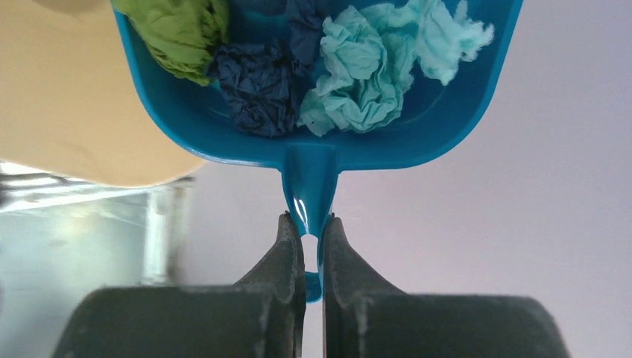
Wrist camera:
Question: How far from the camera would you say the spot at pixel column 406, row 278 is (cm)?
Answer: 22.3 cm

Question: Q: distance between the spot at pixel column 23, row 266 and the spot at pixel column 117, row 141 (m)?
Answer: 0.418 m

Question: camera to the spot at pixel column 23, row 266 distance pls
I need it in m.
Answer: 0.428 m

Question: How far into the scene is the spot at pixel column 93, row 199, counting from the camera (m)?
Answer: 0.433 m

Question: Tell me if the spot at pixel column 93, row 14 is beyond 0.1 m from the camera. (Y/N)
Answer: Y

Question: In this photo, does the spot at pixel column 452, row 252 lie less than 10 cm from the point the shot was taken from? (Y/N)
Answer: N

